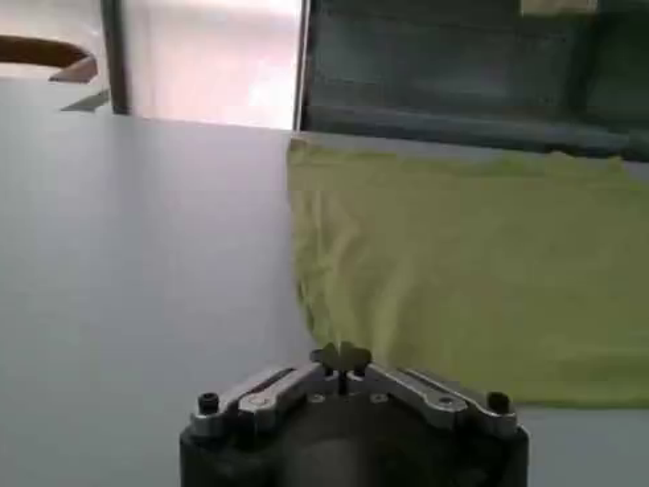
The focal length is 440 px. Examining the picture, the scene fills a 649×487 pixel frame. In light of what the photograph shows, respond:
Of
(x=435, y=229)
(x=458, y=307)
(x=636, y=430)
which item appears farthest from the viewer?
(x=435, y=229)

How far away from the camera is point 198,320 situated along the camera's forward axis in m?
0.326

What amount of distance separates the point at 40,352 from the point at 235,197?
25.8 centimetres

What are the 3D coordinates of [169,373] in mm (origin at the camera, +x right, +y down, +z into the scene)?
(-101, 85, 280)

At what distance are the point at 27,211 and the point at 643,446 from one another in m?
0.559

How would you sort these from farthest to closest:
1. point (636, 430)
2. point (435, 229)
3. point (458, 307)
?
1. point (435, 229)
2. point (458, 307)
3. point (636, 430)

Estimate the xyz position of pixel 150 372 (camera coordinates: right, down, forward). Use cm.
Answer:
(-11.4, 8.4, 28.1)

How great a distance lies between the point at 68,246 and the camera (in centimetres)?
40.1

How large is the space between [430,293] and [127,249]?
0.276 m

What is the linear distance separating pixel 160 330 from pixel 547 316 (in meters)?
0.298

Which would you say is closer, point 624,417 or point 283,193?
point 624,417

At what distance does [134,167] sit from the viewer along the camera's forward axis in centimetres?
54.7

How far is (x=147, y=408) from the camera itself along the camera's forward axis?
25.7 cm

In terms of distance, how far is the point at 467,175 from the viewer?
0.582 meters

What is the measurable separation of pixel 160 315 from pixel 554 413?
0.914 ft

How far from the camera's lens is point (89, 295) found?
345 mm

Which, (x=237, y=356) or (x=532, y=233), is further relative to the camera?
(x=532, y=233)

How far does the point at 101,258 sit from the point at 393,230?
278mm

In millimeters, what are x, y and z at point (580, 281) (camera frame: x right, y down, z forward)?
(229, 34, 393)

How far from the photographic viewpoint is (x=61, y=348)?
29.6 cm

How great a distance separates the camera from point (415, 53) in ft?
3.017

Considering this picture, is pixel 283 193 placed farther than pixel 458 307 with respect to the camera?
Yes

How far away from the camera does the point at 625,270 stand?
1.362 feet
